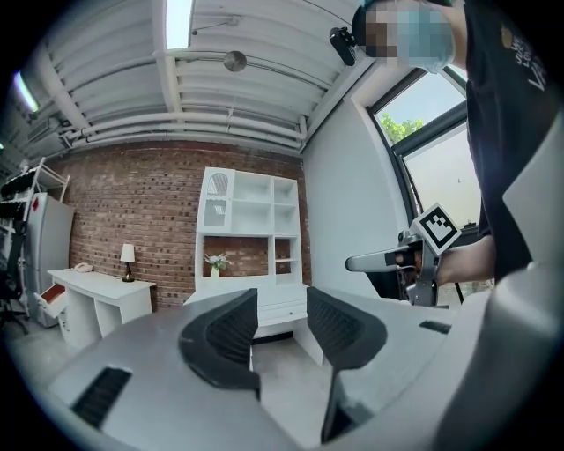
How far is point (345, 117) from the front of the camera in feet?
3.792

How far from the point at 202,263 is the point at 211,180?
0.840m

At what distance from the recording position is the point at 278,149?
1857 mm

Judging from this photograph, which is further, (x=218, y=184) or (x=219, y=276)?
(x=219, y=276)

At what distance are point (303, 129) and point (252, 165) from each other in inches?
33.99

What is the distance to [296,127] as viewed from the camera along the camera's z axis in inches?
68.85

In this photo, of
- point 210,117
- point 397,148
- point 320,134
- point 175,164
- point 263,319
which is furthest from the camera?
point 320,134

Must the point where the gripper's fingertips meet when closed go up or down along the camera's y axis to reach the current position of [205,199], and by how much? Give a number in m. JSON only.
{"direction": "up", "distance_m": 0.277}

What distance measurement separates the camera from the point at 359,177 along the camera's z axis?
1.067m

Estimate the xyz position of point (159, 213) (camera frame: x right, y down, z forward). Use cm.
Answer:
(-138.7, -11.4, 117.8)

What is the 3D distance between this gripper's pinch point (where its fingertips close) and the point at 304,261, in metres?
1.684

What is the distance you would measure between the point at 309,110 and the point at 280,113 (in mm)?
412

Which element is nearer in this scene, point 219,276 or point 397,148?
point 397,148

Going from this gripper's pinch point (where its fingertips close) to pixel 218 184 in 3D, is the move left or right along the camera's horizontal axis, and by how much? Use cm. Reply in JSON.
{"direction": "left", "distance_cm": 62.3}

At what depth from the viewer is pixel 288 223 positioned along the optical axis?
1.633 metres

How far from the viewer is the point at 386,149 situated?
968mm

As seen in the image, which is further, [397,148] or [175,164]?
[175,164]

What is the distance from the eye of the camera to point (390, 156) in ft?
3.068

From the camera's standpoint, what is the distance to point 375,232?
91.2cm

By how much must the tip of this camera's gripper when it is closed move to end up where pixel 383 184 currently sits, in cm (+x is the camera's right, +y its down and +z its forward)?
(75.8, -35.1, 73.7)

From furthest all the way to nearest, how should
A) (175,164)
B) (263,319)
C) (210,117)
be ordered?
(175,164) → (210,117) → (263,319)

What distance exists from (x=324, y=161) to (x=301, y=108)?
85.6 centimetres

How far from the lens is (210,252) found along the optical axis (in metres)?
1.318

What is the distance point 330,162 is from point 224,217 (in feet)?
4.294

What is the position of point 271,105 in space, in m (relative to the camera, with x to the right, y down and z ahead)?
(-0.145, -1.597, 1.439)

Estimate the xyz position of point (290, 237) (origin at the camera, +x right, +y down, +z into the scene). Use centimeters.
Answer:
(8.1, 14.5, 139.7)

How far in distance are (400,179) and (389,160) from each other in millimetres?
203
